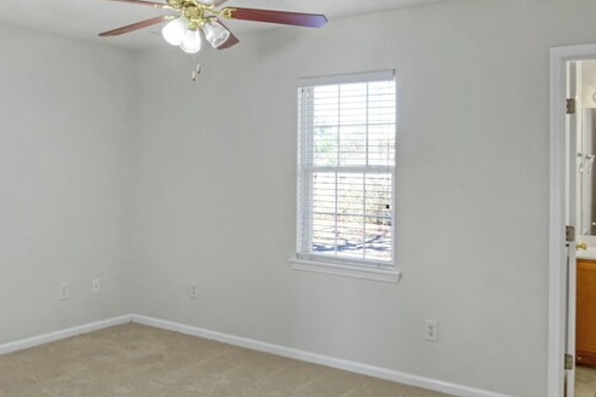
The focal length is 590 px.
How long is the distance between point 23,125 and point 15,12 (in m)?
0.83

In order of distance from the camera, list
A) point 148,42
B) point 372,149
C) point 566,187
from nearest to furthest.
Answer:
point 566,187 → point 372,149 → point 148,42

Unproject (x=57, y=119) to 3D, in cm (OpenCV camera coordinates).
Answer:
(-187, -62, 448)

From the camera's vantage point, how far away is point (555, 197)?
3270 millimetres

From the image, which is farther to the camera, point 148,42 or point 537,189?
point 148,42

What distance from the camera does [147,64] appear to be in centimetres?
498

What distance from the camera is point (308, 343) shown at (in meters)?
4.11

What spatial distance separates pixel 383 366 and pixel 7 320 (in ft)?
8.87

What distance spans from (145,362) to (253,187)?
4.82 ft

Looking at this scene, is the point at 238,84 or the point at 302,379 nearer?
the point at 302,379

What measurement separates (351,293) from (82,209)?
231 cm

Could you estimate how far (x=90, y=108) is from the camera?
4.73m

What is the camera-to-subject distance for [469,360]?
353 centimetres

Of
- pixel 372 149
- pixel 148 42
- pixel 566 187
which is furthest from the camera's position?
pixel 148 42

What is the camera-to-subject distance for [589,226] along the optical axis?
483 centimetres

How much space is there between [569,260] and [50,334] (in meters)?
3.68

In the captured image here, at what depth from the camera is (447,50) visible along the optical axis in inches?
141

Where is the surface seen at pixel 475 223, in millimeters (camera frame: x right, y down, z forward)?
(1040, 147, 3509)

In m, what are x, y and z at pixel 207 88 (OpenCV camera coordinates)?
(-0.71, -0.86, 4.60)

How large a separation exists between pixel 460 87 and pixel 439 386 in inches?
71.2

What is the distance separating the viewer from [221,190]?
179 inches

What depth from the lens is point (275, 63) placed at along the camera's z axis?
4231 millimetres
